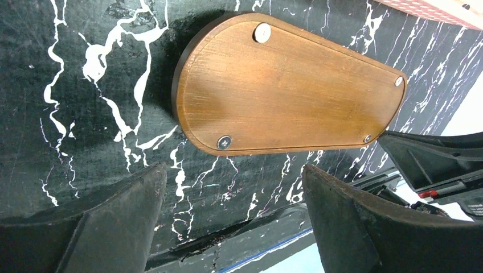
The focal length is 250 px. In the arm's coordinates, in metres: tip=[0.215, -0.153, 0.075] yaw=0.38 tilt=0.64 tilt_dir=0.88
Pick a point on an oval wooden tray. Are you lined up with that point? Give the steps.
Oval wooden tray: pixel (290, 94)
Where the gripper would land if lowered straight down: (207, 142)
Offset right in the image ≈ 0.075 m
Offset up in the image ≈ 0.020 m
Image right, in the arm's axes = (cos(yaw), sin(yaw)) = (cos(0.38), sin(0.38)) = (0.929, 0.371)
Image up, in the arm's axes = (-sin(yaw), cos(yaw)) = (-0.371, 0.929)
Move = offset right × image right + offset up × image up = 0.075 × (0.929, 0.371) + 0.020 × (-0.371, 0.929) = (0.062, 0.046) m
Target = tip + move = (0.215, -0.153) + (0.062, 0.046) = (0.277, -0.107) m
Distance to move = √(0.062² + 0.046²) = 0.077 m
Lined up (within 0.02 m)? 0.077 ≥ 0.02, so no
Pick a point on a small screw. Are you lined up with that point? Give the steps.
Small screw: pixel (262, 33)
Where the gripper would land if lowered straight down: (207, 142)
Offset right in the image ≈ 0.041 m
Offset up in the image ≈ 0.068 m
Image right, in the arm's axes = (cos(yaw), sin(yaw)) = (cos(0.38), sin(0.38)) = (0.929, 0.371)
Image up, in the arm's axes = (-sin(yaw), cos(yaw)) = (-0.371, 0.929)
Move = offset right × image right + offset up × image up = 0.041 × (0.929, 0.371) + 0.068 × (-0.371, 0.929) = (0.013, 0.078) m
Target = tip + move = (0.215, -0.153) + (0.013, 0.078) = (0.228, -0.075) m
Distance to move = √(0.013² + 0.078²) = 0.079 m
Lined up (within 0.02 m)? 0.079 ≥ 0.02, so no
